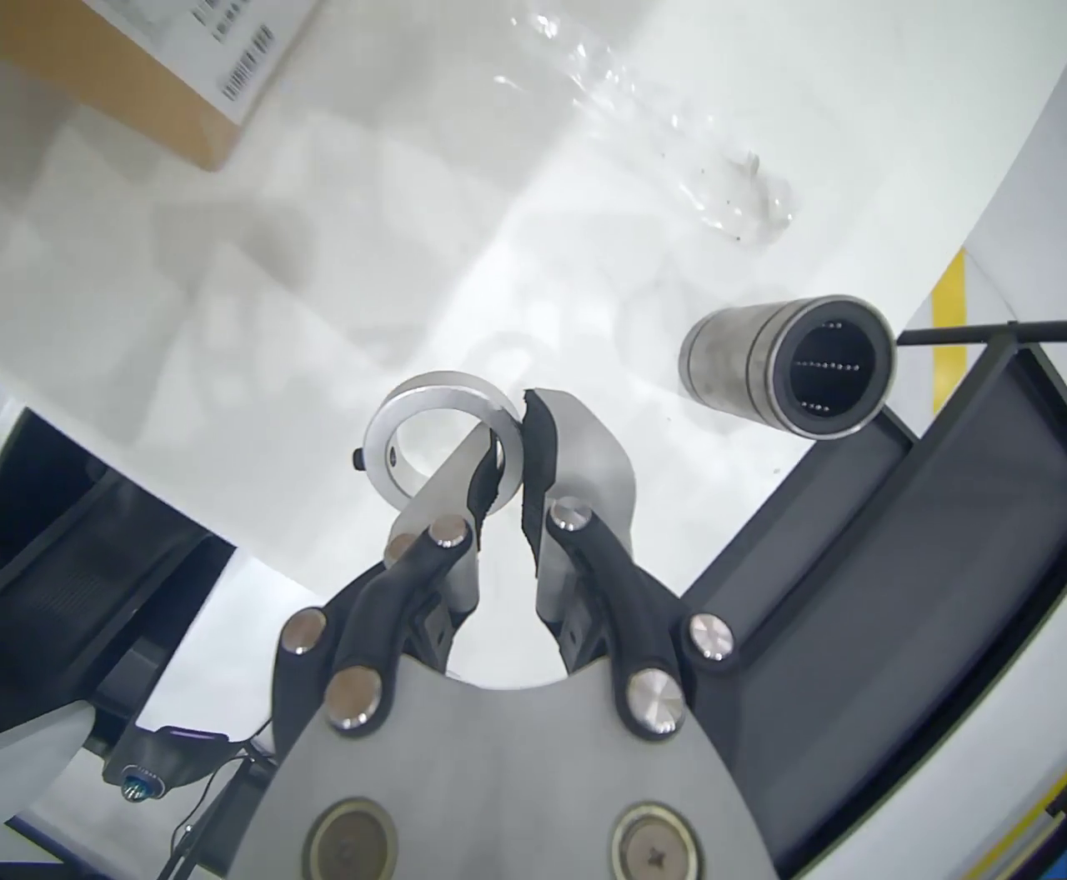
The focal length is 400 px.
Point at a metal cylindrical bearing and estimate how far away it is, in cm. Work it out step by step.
Location: (809, 367)
Opposite edges: (679, 367), (894, 367)
Size in pixels = 894 - 679 = 215 px
Real size ≈ 8.3 cm
Depth = focal length * real size / size in pixels = 400 * 8.3 / 215 = 15.4 cm
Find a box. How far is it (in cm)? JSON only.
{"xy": [183, 72], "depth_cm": 13.3}
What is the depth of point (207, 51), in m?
0.135
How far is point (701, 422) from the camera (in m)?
0.207
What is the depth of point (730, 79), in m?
0.172
